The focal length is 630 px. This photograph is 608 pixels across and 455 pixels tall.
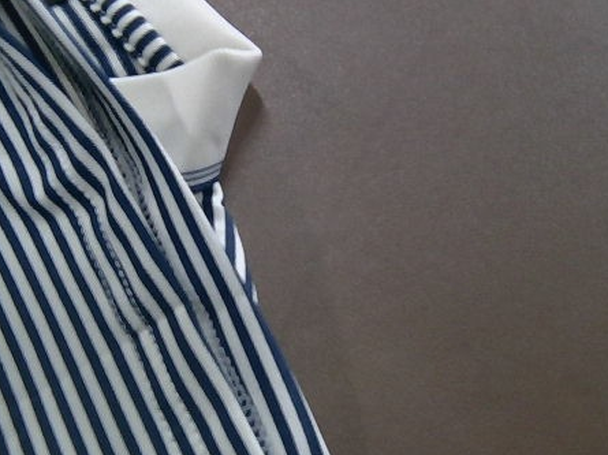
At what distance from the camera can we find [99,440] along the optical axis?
0.527 feet

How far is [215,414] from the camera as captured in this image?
6.38 inches

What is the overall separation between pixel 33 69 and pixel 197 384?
0.111 metres

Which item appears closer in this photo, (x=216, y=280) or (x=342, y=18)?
(x=216, y=280)

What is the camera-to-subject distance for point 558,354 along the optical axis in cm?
17.6

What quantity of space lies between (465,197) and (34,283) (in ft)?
0.419

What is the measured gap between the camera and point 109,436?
16.1 centimetres

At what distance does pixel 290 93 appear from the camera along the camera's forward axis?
203 millimetres

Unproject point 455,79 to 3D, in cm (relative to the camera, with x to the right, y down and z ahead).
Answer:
(4.7, -4.6, 20.6)

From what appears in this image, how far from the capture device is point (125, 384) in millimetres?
165

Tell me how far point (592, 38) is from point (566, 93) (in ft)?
0.074

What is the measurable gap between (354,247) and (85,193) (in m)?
0.081

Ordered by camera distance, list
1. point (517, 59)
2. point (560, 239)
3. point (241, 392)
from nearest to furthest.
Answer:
point (241, 392) < point (560, 239) < point (517, 59)

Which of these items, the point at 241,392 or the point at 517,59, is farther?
the point at 517,59

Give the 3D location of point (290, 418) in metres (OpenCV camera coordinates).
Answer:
(-0.003, 0.049, 0.161)

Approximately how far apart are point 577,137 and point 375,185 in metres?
0.063

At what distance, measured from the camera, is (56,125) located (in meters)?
0.192

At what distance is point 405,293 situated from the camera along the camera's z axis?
0.593 ft

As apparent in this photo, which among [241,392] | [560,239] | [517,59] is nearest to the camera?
[241,392]

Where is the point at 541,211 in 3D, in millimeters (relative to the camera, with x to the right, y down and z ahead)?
(69, -5, 191)

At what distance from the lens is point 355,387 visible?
171 millimetres

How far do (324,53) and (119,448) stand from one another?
13.5cm

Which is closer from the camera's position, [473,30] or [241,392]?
[241,392]
